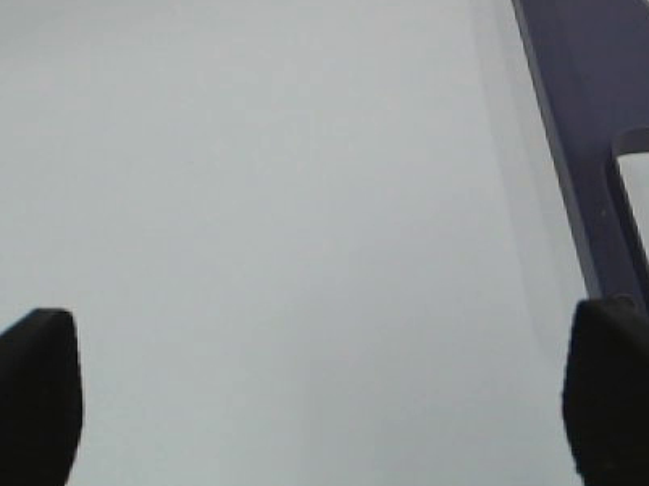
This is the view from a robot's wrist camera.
dist the surface at (448, 399) to the surface at (590, 412)? Report lengths in inches. Answer in a sentence.

The surface at (590, 412) lies at a distance from the surface at (448, 399) of about 10.8 inches.

What's the distance from my viewpoint to the surface at (428, 63)? Report lengths in inches. Answer in a sentence.

The estimated depth of the surface at (428, 63) from the camera is 20.6 inches.

Determine the distance from the surface at (152, 276) to the surface at (456, 159). Report lengths in inches. Answer in a sentence.

The surface at (152, 276) and the surface at (456, 159) sit about 7.4 inches from each other.

Looking at this photo, is the surface at (456, 159) or the surface at (318, 50) farther from where the picture was taken? Answer in a sentence.

Of the surface at (456, 159) and the surface at (318, 50), the more remote from the camera is the surface at (318, 50).

Depth check: which is nearer the camera, the surface at (590, 412) or the surface at (152, 276)? Answer in a sentence.

Depth-wise, of the surface at (590, 412) and the surface at (152, 276), the nearer is the surface at (590, 412).

